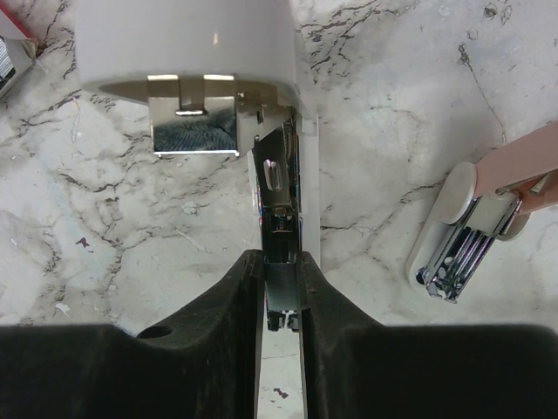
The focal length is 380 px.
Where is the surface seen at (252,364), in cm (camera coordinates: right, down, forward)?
(-0.7, 4.4, 10.7)

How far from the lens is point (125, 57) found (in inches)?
2.48

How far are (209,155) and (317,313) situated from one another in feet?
0.346

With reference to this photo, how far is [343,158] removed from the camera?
163 mm

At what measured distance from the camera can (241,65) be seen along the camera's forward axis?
0.068 meters

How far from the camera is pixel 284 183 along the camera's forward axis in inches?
5.25

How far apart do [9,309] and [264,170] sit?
18.6 cm

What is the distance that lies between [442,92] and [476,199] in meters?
0.045

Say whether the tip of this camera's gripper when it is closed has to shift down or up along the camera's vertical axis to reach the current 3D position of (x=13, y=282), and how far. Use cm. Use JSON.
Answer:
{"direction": "down", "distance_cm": 2.0}

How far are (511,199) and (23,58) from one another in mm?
201

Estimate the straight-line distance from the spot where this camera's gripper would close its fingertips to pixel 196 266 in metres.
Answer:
0.061

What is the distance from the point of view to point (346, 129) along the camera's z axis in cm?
15.8

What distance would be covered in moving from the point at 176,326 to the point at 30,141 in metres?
0.148

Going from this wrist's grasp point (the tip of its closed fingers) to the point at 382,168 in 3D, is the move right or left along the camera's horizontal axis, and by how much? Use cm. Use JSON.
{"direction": "right", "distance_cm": 4.4}

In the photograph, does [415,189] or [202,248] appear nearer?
[415,189]

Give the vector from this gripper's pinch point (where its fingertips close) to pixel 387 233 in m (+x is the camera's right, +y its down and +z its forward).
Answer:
(0.050, -0.009, 0.024)

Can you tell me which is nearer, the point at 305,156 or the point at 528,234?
the point at 305,156

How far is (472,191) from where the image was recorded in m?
0.136

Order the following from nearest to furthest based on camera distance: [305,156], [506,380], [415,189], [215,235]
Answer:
[506,380]
[305,156]
[415,189]
[215,235]

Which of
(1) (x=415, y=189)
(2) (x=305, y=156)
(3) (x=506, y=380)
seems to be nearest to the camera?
(3) (x=506, y=380)

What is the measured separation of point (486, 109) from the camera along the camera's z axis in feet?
0.486

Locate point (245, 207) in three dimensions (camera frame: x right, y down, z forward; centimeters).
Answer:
(-1.5, -0.1, 17.7)

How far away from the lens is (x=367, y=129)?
15.7 cm

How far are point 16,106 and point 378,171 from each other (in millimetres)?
163

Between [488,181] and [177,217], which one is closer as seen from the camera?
[488,181]

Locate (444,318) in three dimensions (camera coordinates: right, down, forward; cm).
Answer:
(8.4, 5.5, 18.7)

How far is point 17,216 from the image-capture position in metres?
0.194
